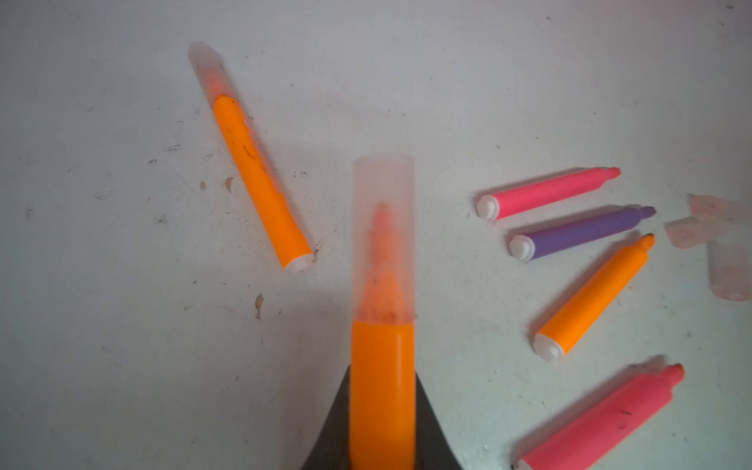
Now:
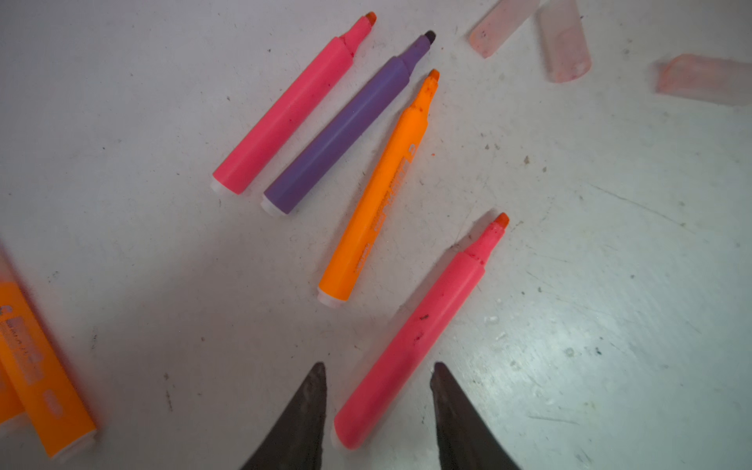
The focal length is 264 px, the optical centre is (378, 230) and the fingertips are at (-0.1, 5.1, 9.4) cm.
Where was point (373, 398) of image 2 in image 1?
[574, 460]
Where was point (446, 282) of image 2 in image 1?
[641, 393]
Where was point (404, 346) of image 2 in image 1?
[606, 428]
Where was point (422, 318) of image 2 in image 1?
[624, 413]
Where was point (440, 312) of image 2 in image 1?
[638, 416]
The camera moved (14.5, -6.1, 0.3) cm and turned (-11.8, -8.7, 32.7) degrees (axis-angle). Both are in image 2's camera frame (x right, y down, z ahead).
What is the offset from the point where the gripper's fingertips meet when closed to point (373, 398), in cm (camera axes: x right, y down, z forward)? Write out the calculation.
Same point in image 1: (574, 460)
Lens distortion: small
Without the rotation = (574, 460) rotated by (11.8, 8.7, -32.7) degrees = (706, 257)
Parallax in x = 706 − 373 = 333 px
Pixels from centre = 706 − 378 = 328 px
Depth = (focal length × move right − pixels from centre × move ahead) / parallax = (264 × 14.5 − 328 × 0.3) / 333 = (3828 − 98.4) / 333 = 3729.6 / 333 = 11.2 cm
Right of the camera ≈ -0.2 cm
Down from the camera ≈ 6.7 cm
Offset = (right, down, depth) − fingertips = (-0.2, 6.7, 11.2) − (-0.1, 5.1, 9.4) = (-0.1, 1.6, 1.8) cm
Would closing now pinch that exact spot? no
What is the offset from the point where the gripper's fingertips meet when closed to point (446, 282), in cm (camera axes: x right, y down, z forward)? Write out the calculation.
Same point in image 1: (641, 393)
Lens distortion: small
Without the rotation = (641, 393) rotated by (11.8, 8.7, -32.7) degrees = (761, 155)
Parallax in x = 761 − 446 = 315 px
Pixels from centre = 761 − 378 = 383 px
Depth = (focal length × move right − pixels from centre × move ahead) / parallax = (264 × 14.5 − 383 × 0.3) / 315 = (3828 − 114.9) / 315 = 3713.1 / 315 = 11.8 cm
Right of the camera = (x − centre x) × depth / focal length = (446 − 378) × 11.8 / 264 = 3.0 cm
Down from the camera = (y − centre y) × depth / focal length = (282 − 230) × 11.8 / 264 = 2.3 cm
Offset = (right, down, depth) − fingertips = (3.0, 2.3, 11.8) − (-0.1, 5.1, 9.4) = (3.1, -2.8, 2.4) cm
Would closing now pinch that exact spot? no
